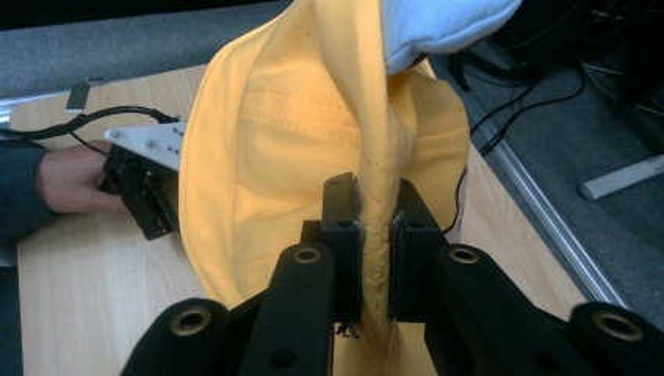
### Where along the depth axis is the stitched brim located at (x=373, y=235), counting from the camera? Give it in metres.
The stitched brim located at (x=373, y=235) is at a depth of 0.085 m.

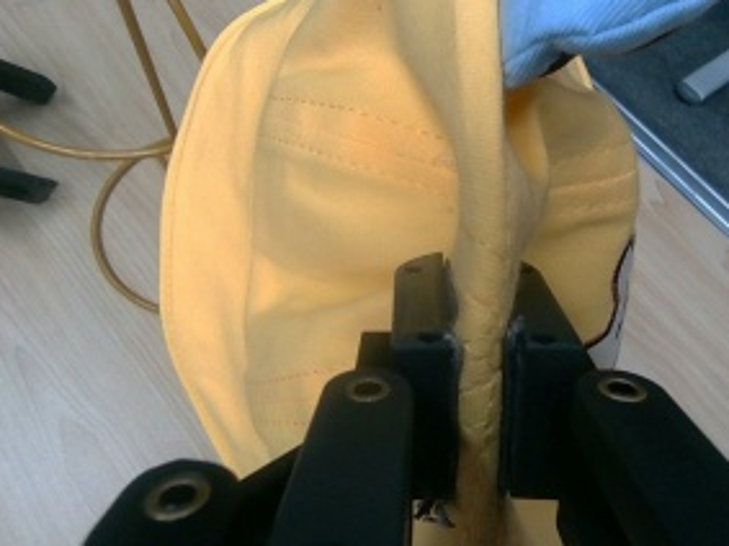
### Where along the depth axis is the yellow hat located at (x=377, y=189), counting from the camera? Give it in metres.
The yellow hat located at (x=377, y=189) is at a depth of 0.136 m.

